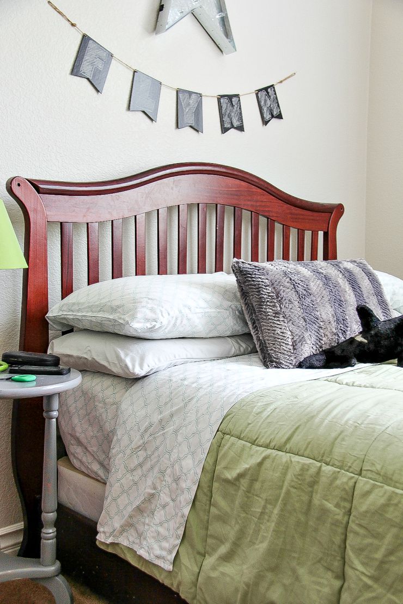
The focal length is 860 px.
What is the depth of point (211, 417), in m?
2.14
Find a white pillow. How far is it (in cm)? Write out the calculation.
Location: (141, 351)
Endpoints: (52, 353), (255, 350)
Apparent size = √((255 - 52)² + (353 - 350)²) = 203 px
Actual size ≈ 58.1 cm
Distance = focal length × actual size / apparent size = 860 × 58.1 / 203 = 246.1 cm
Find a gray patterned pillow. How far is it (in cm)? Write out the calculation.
Location: (305, 304)
Endpoints: (245, 314), (384, 292)
Apparent size = √((384 - 245)² + (314 - 292)²) = 141 px
Actual size ≈ 41.9 cm
Distance = focal length × actual size / apparent size = 860 × 41.9 / 141 = 255.6 cm
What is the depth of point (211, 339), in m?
2.56
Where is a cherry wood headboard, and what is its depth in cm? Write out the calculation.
Location: (137, 205)
Endpoints: (13, 407), (252, 175)
Apparent size = √((252 - 13)² + (407 - 175)²) = 333 px
Actual size ≈ 110.2 cm
Distance = focal length × actual size / apparent size = 860 × 110.2 / 333 = 284.6 cm
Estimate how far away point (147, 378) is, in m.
2.36
